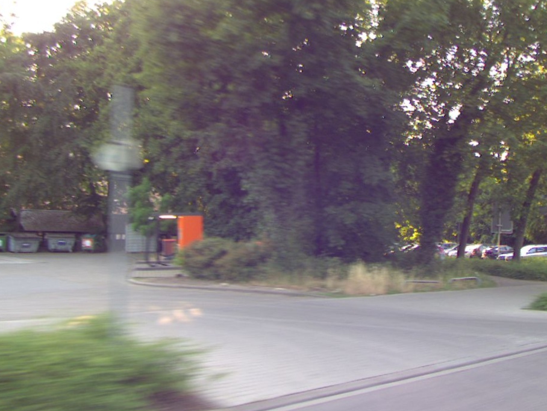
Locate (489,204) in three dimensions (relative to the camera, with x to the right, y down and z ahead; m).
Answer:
(11.48, -0.02, 31.48)

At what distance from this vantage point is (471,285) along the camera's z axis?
60.1 feet

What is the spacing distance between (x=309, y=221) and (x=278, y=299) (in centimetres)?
766

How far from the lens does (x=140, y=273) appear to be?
21.3 metres

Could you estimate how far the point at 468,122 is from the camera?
1993 cm

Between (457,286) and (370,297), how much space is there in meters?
4.94

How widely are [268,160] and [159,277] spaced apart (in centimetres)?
513

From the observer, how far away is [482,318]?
36.4 feet

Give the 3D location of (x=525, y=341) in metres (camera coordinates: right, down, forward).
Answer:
(3.83, 1.99, 8.90)

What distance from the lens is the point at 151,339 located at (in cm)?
815

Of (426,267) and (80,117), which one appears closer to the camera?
(426,267)

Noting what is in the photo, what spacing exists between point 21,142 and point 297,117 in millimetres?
33861

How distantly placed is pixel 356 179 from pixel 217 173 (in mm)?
9759

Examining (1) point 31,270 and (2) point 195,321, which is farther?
(1) point 31,270

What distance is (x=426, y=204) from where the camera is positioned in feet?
75.5

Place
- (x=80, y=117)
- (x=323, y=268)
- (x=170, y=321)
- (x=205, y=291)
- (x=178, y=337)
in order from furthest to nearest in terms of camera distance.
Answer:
(x=80, y=117)
(x=323, y=268)
(x=205, y=291)
(x=170, y=321)
(x=178, y=337)

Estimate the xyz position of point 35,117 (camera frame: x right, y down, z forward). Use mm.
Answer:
(-16875, -5919, 43458)

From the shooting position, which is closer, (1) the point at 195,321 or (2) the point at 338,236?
(1) the point at 195,321

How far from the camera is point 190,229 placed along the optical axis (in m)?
24.7

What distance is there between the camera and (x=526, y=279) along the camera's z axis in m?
21.7

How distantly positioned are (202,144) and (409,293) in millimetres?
16778

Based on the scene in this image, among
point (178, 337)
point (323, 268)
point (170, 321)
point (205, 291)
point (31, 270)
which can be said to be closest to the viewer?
point (178, 337)

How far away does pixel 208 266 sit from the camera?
743 inches
